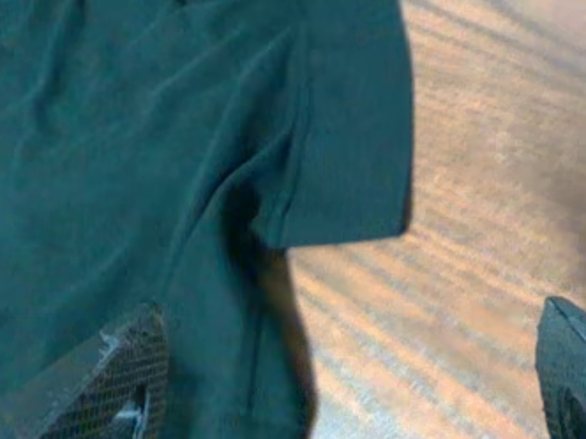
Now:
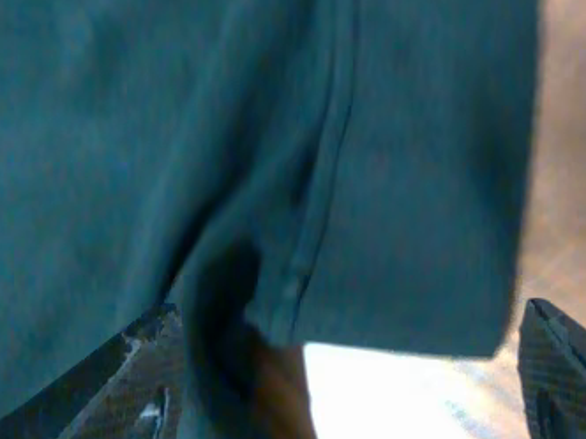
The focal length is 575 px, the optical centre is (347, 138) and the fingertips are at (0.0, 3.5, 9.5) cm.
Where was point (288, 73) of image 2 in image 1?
[274, 103]
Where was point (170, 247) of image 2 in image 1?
[202, 198]
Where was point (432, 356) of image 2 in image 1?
[364, 242]
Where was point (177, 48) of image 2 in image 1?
[211, 99]
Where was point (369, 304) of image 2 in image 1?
[326, 215]
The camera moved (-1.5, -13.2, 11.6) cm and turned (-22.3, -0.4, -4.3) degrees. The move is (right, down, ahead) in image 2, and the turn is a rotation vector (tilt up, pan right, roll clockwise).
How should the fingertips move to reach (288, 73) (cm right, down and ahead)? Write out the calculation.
In image 1: (274, 103)
Lens distortion: small
Corrected for the turn = (274, 103) rotated by (22.3, 0.4, 4.3) degrees = (283, -146)
Parallax in y = -146 - 73 = -219 px
Pixels from centre = -146 - 138 = -284 px
Depth = (focal length * move down - pixels from centre * move ahead) / parallax = (575 * (-13.2) - (-284) * 11.6) / (-219) = (-7590 - (-3294.4)) / (-219) = -4295.6 / (-219) = 19.6 cm
Right of the camera = (x - centre x) * depth / focal length = (288 - 347) * 19.6 / 575 = -2.0 cm
Down from the camera = (y - centre y) * depth / focal length = (73 - 138) * 19.6 / 575 = -2.2 cm
From the fingertips = (right, down, depth) - fingertips = (-2.0, -2.2, 19.6) - (0.0, 3.5, 9.5) = (-2.0, -5.7, 10.1) cm
If I closed now, would that point be between the fingertips? no
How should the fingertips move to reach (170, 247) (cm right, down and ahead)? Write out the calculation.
In image 1: (202, 198)
Lens distortion: small
Corrected for the turn = (202, 198) rotated by (22.3, 0.4, 4.3) degrees = (205, -42)
Parallax in y = -42 - 247 = -289 px
Pixels from centre = -42 - 138 = -180 px
Depth = (focal length * move down - pixels from centre * move ahead) / parallax = (575 * (-13.2) - (-180) * 11.6) / (-289) = (-7590 - (-2088)) / (-289) = -5502 / (-289) = 19.0 cm
Right of the camera = (x - centre x) * depth / focal length = (170 - 347) * 19.0 / 575 = -5.8 cm
Down from the camera = (y - centre y) * depth / focal length = (247 - 138) * 19.0 / 575 = 3.6 cm
From the fingertips = (right, down, depth) - fingertips = (-5.8, 3.6, 19.0) - (0.0, 3.5, 9.5) = (-5.8, 0.1, 9.5) cm
If I closed now, would that point be between the fingertips? no
